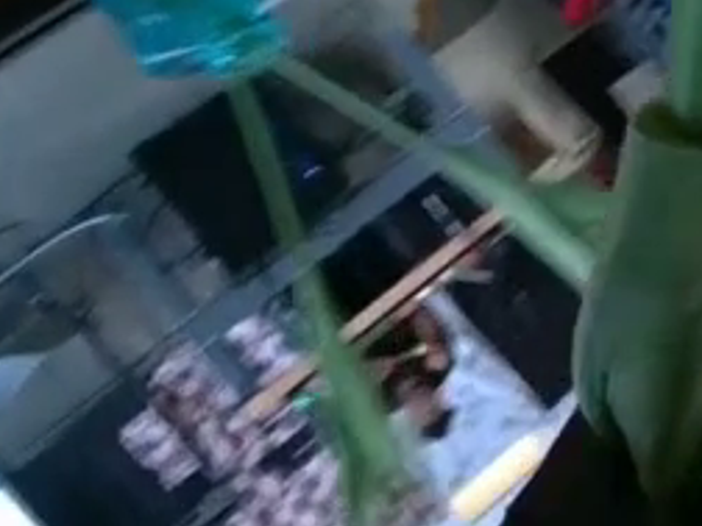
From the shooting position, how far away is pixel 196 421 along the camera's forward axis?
3.480 m

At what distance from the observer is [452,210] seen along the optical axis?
9.740 feet

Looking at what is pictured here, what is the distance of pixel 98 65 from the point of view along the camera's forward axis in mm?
2386

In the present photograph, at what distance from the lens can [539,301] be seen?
3341 millimetres

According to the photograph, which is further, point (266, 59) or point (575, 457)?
point (266, 59)

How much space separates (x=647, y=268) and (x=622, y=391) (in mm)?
13

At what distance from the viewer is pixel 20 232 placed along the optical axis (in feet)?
9.563

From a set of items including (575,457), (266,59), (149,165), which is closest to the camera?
(575,457)

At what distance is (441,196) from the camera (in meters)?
2.975

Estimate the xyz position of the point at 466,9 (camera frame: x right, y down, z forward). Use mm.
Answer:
(473, -1016, 3649)

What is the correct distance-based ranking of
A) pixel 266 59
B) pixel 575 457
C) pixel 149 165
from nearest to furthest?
pixel 575 457, pixel 266 59, pixel 149 165

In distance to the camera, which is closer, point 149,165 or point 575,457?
point 575,457

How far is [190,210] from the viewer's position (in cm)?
282.3

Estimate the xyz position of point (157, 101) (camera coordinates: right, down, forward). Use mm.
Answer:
(-530, -458, 2753)

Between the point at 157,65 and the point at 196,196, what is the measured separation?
8.135 feet

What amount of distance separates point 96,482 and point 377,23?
210.9cm

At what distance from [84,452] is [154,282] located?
2.814 ft

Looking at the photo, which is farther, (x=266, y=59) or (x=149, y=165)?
(x=149, y=165)

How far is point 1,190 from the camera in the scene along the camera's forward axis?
103.39 inches

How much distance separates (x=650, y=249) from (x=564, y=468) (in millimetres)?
22

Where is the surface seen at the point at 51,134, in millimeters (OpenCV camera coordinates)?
(-743, -325, 2521)

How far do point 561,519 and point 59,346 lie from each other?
367.3 centimetres

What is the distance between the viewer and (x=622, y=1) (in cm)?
340.8
